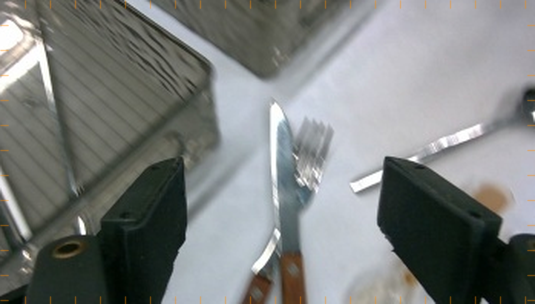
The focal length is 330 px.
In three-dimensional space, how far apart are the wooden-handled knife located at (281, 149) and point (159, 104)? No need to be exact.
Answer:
Somewhere around 96 mm.
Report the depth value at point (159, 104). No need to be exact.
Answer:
It's 246 mm away.
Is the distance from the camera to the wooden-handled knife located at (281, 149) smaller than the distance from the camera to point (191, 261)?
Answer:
No
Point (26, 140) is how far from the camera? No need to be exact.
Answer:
I'd say 230 mm.
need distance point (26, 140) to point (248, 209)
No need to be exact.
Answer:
They're about 166 mm apart.
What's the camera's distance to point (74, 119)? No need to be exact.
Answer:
Estimated at 238 mm.
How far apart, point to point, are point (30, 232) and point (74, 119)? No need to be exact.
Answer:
They're about 83 mm apart.
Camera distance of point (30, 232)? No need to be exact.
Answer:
It's about 203 mm away.
